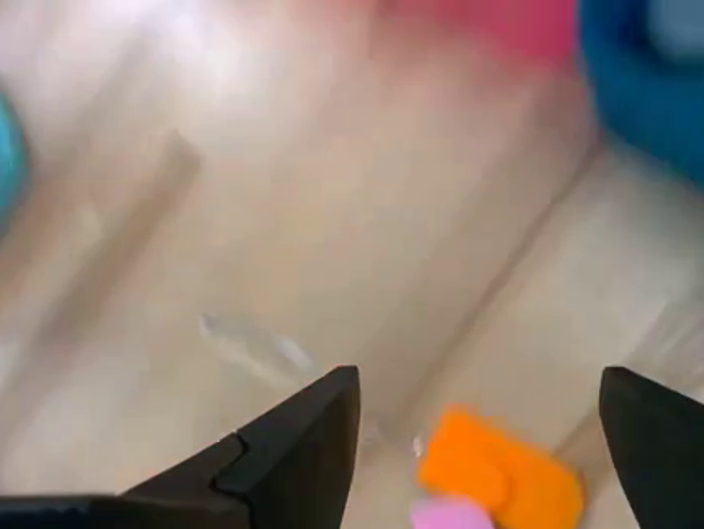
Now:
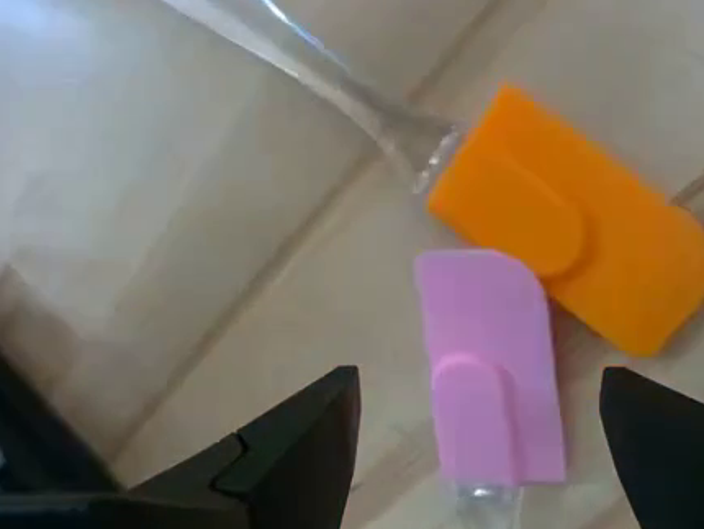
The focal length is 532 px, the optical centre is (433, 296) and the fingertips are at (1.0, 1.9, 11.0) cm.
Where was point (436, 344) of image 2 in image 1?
out of view
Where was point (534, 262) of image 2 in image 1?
[483, 499]
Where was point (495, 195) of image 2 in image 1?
[455, 467]
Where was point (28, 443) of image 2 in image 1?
out of view
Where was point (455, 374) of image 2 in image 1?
out of view
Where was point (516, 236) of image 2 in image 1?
[470, 489]
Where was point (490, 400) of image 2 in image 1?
out of view
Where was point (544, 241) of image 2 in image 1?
[487, 488]
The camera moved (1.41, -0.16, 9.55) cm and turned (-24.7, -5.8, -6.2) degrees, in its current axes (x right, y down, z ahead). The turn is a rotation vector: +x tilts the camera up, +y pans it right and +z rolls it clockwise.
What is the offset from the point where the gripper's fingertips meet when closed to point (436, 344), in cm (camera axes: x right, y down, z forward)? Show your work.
Same point in image 1: out of view, so can't triangulate
Estimated depth ≈ 13.3 cm
Right of the camera = (x − centre x) × depth ÷ focal length = (436 − 433) × 13.3 ÷ 532 = 0.1 cm
Down from the camera = (y − centre y) × depth ÷ focal length = (344 − 296) × 13.3 ÷ 532 = 1.2 cm
Offset = (right, down, depth) − fingertips = (0.1, 1.2, 13.3) − (1.0, 1.9, 11.0) = (-0.9, -0.7, 2.3) cm
If I closed now, would that point be between the fingertips? no
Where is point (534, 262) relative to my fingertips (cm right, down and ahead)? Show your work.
Same point in image 1: (483, 499)
Lens distortion: small
With the camera's turn undone = (483, 499) rotated by (24.7, 5.8, 6.2) degrees = (525, 269)
Shift in x = 525 − 534 = -9 px, too small to triangulate
Estimated depth ≈ 11.8 cm
Right of the camera = (x − centre x) × depth ÷ focal length = (534 − 433) × 11.8 ÷ 532 = 2.2 cm
Down from the camera = (y − centre y) × depth ÷ focal length = (262 − 296) × 11.8 ÷ 532 = -0.8 cm
Offset = (right, down, depth) − fingertips = (2.2, -0.8, 11.8) − (1.0, 1.9, 11.0) = (1.2, -2.7, 0.8) cm
If I closed now, would that point be between the fingertips? no
